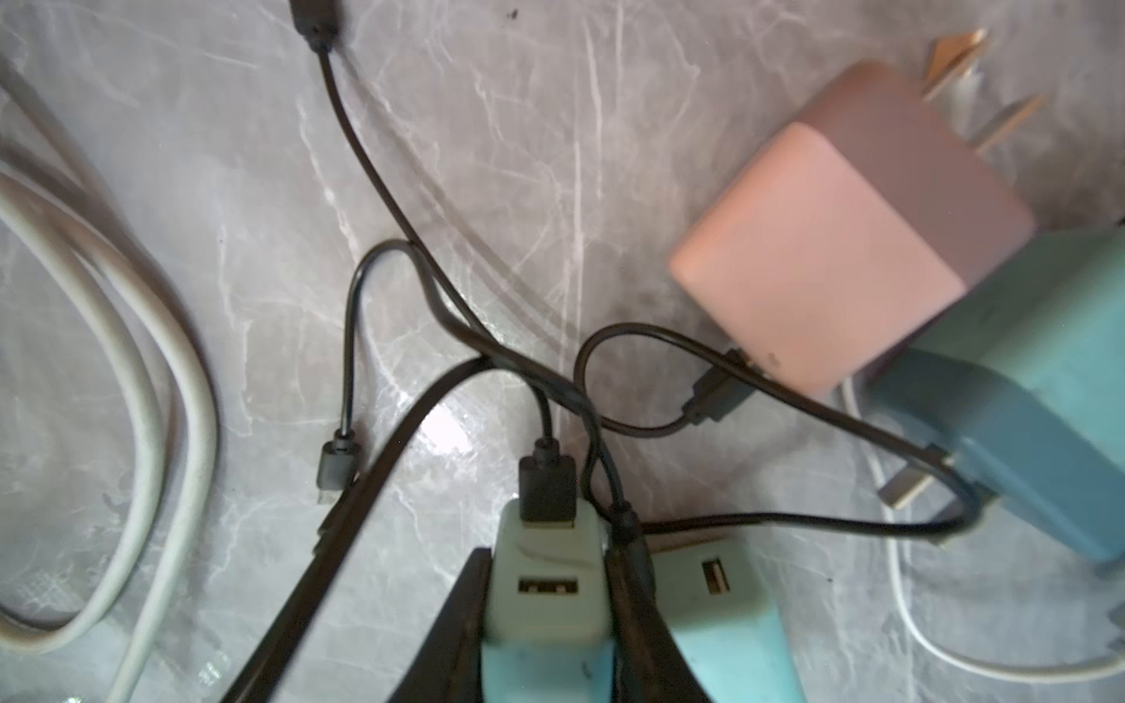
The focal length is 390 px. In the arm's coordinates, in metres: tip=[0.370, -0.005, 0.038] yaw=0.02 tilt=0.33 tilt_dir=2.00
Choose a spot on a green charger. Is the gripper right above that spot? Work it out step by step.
Green charger: at (545, 614)
Spot straight below the gripper: (550, 568)
Gap right in the image ≈ 0.002 m
Gap up in the image ≈ 0.008 m (measured parallel to the ground, though from here the point appears below the landing spot)
Image right, in the arm's axes = (cos(yaw), sin(yaw)) = (cos(0.02), sin(0.02)) = (1.000, 0.020)
Image up, in the arm's axes = (-sin(yaw), cos(yaw)) = (-0.020, 1.000)
Move = gap right × image right + gap up × image up = 0.002 × (1.000, 0.020) + 0.008 × (-0.020, 1.000) = (0.002, 0.008) m
Target = tip + move = (0.370, -0.005) + (0.002, 0.008) = (0.372, 0.003) m
Length of the move = √(0.002² + 0.008²) = 0.008 m
Lined up (within 0.02 m)? 0.008 < 0.02, so yes
